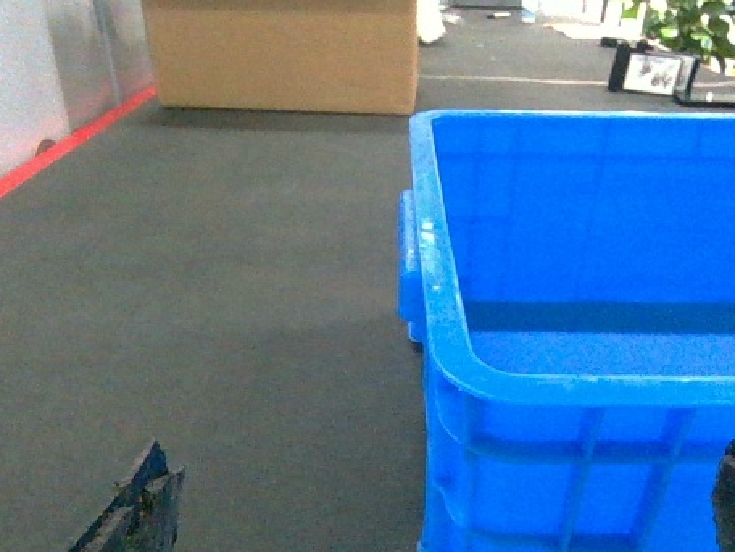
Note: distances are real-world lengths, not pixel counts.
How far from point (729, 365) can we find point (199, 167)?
2.297ft

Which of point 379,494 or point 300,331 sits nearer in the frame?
point 379,494

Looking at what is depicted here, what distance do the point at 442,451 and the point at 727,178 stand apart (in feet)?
1.229

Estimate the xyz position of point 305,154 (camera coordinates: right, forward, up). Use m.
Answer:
(-0.088, 0.953, 0.173)

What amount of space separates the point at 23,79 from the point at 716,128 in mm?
878

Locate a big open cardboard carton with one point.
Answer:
[284, 29]

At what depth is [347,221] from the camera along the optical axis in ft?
2.427

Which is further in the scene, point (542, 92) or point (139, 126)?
point (542, 92)

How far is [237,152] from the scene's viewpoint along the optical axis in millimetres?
961

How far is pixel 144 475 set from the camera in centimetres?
9.0

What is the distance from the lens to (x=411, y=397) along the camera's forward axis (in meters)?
0.450

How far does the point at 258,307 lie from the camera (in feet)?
1.864

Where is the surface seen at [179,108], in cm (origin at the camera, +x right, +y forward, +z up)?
(-32.6, 117.3, 28.9)

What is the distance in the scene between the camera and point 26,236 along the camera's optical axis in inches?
27.89

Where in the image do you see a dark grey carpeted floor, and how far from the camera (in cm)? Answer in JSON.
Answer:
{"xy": [218, 339], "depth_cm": 52.2}

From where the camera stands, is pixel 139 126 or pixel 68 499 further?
pixel 139 126

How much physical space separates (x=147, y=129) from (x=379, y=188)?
44.3 cm

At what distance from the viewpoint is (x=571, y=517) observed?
22.1 cm

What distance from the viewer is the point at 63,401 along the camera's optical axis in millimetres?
452
